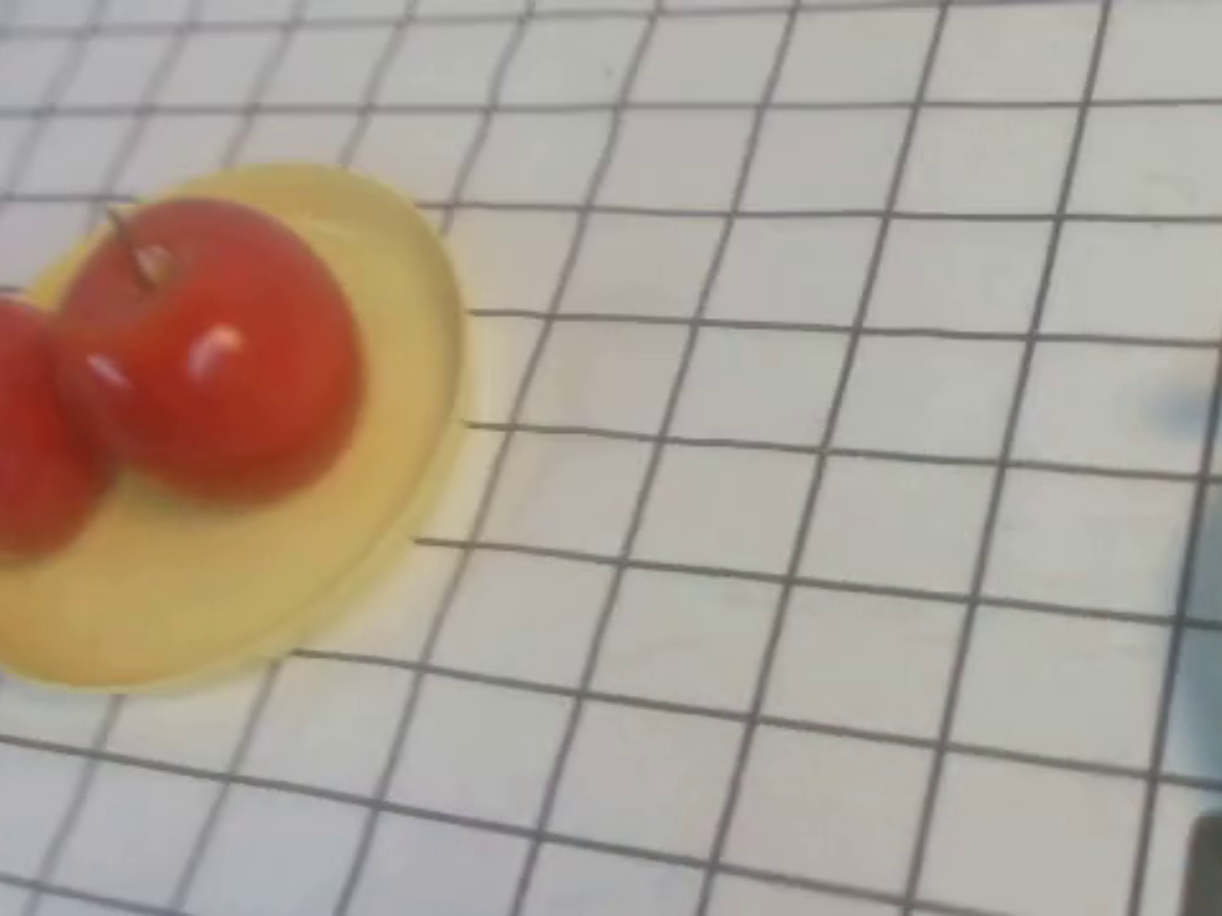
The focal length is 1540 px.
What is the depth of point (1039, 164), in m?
0.474
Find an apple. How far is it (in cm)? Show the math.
Location: (205, 330)
Endpoints: (148, 476), (281, 225)
Size in the image = sqrt((281 - 148)**2 + (476 - 225)**2) = 284 px
Physical size ~ 8.4 cm
Distance = focal length * physical size / size in the image = 1540 * 8.4 / 284 = 45.5 cm
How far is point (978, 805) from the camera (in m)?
0.379
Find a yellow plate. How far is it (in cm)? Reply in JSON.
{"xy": [172, 593], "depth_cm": 49.3}
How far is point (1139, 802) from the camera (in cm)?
36.6
